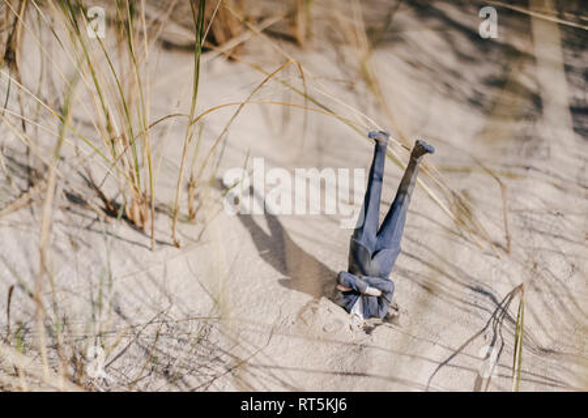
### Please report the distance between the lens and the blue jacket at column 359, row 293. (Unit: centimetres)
53.9 cm

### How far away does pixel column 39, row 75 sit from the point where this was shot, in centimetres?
72.6 cm

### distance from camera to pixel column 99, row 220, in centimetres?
62.8 cm

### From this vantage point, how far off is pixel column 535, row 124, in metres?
0.700 m

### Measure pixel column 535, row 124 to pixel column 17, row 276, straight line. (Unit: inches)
18.2 in

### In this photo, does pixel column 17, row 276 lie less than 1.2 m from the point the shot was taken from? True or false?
True

